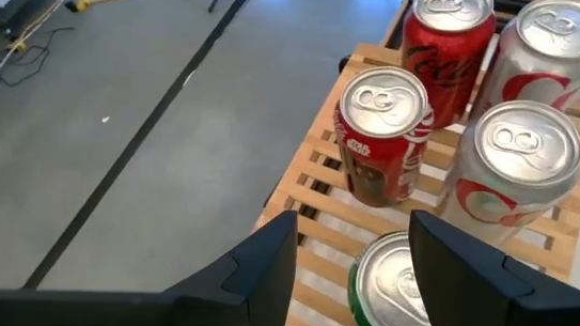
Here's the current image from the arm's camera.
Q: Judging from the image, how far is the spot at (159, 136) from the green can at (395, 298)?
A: 1.737 m
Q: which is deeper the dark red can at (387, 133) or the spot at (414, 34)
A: the spot at (414, 34)
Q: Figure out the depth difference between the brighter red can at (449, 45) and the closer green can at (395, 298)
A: 0.073 m
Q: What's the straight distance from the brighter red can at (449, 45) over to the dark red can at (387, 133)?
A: 0.087 m
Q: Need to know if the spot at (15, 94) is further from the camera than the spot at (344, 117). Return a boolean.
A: true
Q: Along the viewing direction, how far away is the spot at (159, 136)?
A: 1.744 m
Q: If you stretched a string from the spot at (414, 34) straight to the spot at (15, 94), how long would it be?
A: 2.601 m
